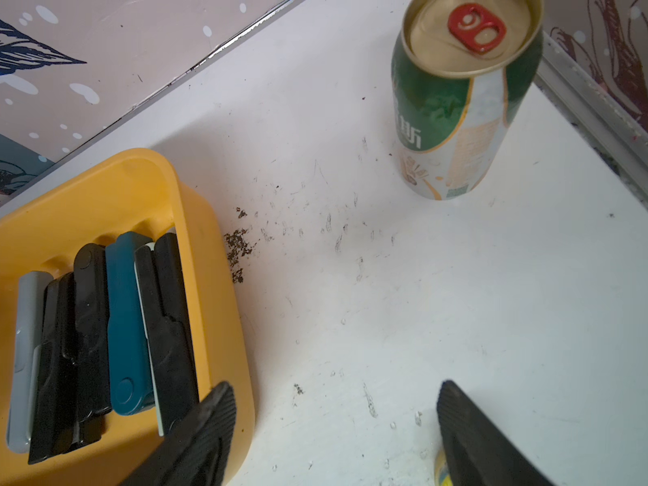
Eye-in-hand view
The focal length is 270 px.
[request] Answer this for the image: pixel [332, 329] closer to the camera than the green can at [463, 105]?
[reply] no
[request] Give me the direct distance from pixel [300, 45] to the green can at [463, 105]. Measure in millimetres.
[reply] 242 millimetres
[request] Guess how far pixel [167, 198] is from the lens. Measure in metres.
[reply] 0.258 metres
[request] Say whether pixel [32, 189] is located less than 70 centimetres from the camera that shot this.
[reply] yes
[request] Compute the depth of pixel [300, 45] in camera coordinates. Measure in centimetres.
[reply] 29.0 centimetres
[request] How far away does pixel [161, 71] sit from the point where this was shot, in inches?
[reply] 13.9 inches
